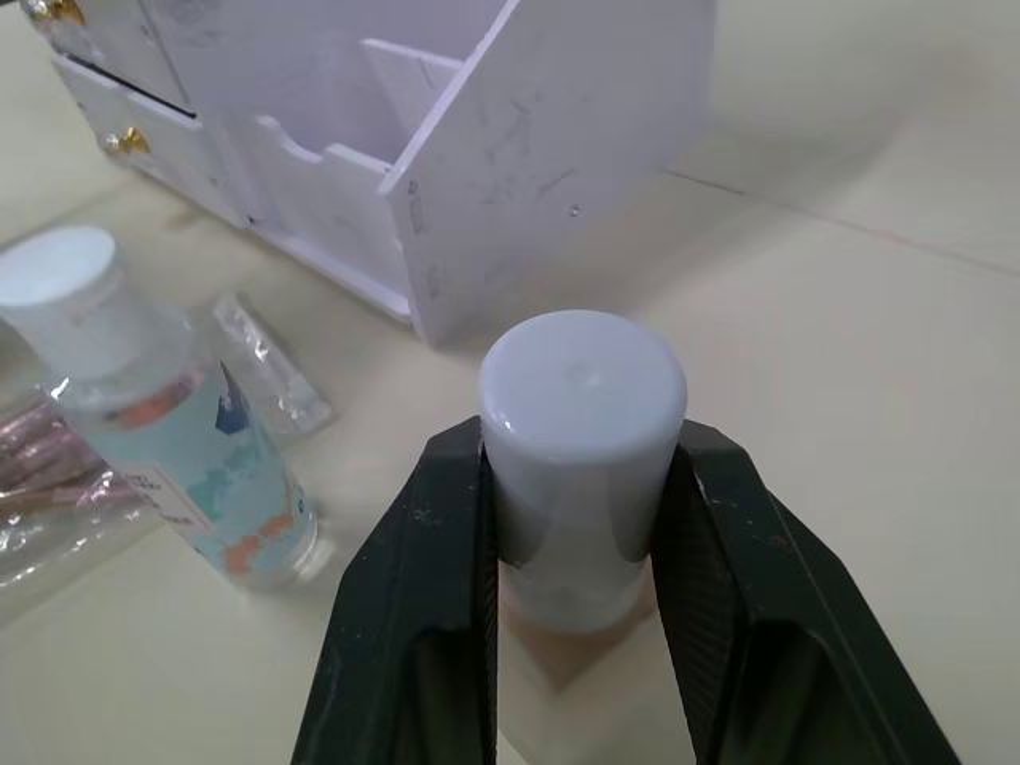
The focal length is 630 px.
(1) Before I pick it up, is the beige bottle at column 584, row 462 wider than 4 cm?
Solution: no
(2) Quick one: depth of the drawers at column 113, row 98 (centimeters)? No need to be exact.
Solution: 27
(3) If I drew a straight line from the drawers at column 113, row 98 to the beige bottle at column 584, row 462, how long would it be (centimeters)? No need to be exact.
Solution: 31
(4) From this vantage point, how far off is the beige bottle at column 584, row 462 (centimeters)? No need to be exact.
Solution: 7
